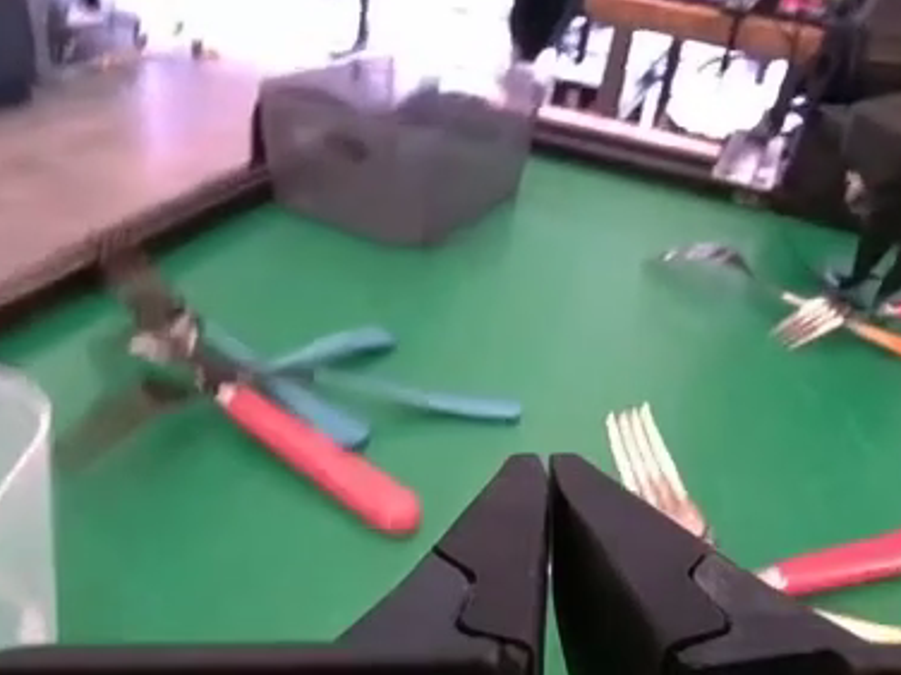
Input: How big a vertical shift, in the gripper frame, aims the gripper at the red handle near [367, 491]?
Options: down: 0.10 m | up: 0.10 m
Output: down: 0.10 m
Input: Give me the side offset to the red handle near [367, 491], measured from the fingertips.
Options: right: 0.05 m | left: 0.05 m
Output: left: 0.05 m
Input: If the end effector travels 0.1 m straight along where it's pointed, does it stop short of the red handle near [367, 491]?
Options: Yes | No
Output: Yes
